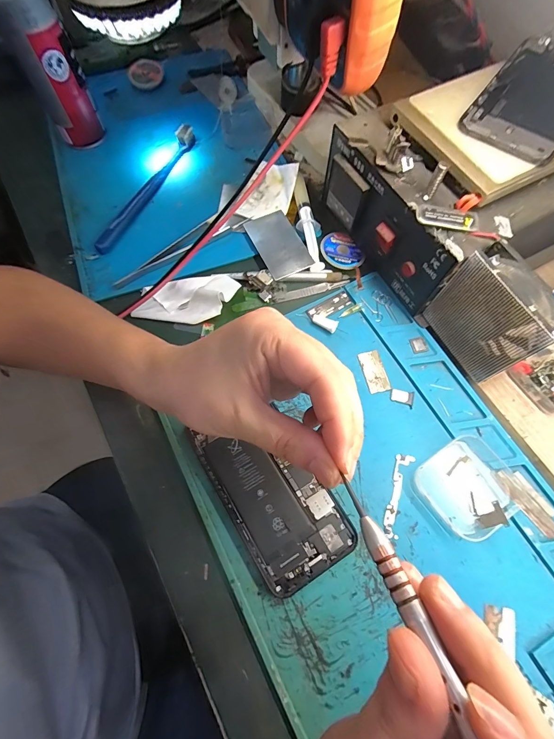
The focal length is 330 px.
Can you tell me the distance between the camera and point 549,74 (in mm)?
276

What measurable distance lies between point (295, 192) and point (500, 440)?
30.5 centimetres

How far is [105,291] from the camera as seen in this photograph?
0.323 meters

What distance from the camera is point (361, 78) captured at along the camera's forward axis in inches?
8.61

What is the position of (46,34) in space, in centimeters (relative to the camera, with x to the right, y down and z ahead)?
(-20.8, -29.9, 31.2)

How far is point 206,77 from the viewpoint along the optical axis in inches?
17.34

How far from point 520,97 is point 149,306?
1.133 feet

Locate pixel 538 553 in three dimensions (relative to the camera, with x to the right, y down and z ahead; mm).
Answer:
(191, 136, 233)

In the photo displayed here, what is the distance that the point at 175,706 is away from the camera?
347 millimetres

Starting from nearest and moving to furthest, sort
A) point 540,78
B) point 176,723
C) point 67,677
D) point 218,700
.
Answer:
point 218,700, point 67,677, point 540,78, point 176,723

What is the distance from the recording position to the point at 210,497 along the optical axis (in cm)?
24.8

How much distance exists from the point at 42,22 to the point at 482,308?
447mm

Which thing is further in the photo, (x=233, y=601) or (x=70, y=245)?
(x=70, y=245)

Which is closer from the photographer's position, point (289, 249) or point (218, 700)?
point (218, 700)

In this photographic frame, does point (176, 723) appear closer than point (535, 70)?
No

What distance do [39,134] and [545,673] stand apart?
0.676 metres

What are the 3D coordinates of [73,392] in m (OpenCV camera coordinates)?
(-0.717, 0.086, 1.136)

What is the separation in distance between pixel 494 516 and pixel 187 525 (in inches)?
9.13

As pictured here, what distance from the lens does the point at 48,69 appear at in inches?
12.89

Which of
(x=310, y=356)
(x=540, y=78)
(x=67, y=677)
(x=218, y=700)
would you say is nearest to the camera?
(x=310, y=356)

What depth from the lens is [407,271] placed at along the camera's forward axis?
280 mm

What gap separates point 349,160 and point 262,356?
0.225 meters

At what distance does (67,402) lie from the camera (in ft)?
3.708
